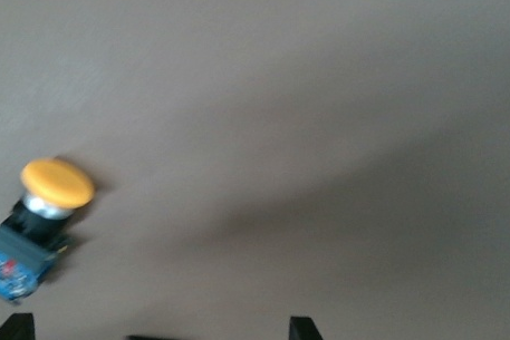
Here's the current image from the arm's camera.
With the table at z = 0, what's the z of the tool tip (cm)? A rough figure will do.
10cm

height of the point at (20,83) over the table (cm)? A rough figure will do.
0cm

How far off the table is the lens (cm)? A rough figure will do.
25cm

